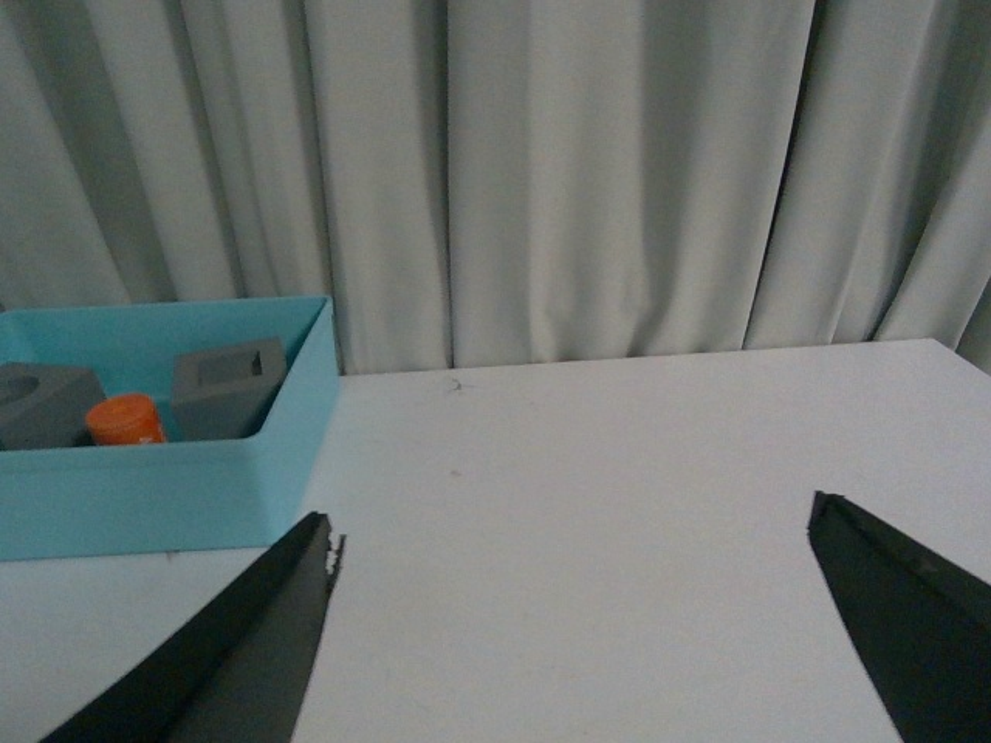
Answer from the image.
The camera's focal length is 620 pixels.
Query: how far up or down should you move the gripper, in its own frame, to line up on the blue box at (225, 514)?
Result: 9.2 inches down
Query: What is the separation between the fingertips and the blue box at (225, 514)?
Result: 15.7 inches
